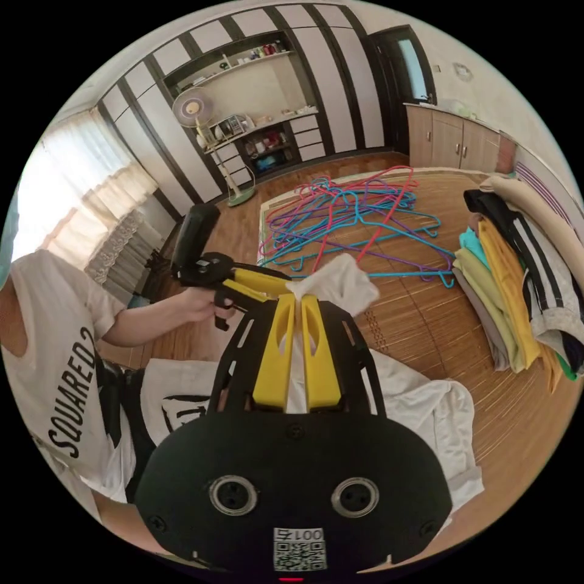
* **nearer the camera, the spot at x=266, y=427 or the spot at x=379, y=249:** the spot at x=266, y=427
* **proximity winner the spot at x=427, y=198 vs the spot at x=419, y=235:** the spot at x=419, y=235
* **camera depth of the spot at x=278, y=168:** 227.8 centimetres
* **farther from lens, the spot at x=193, y=403 or the spot at x=387, y=389:** the spot at x=193, y=403
